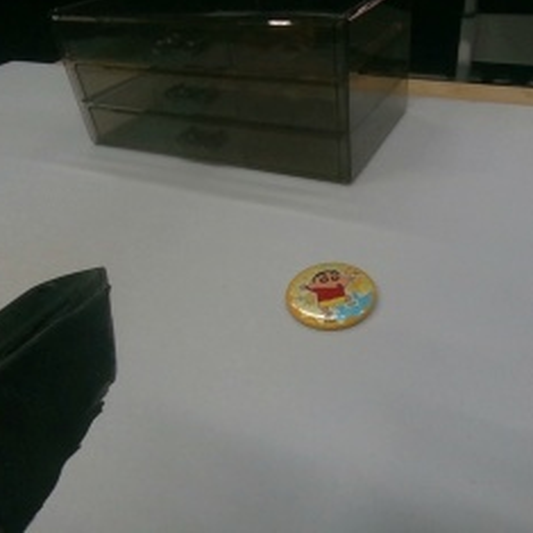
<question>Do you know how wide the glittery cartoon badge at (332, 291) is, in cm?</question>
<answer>4.3</answer>
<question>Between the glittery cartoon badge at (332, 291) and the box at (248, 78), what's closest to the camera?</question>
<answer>glittery cartoon badge</answer>
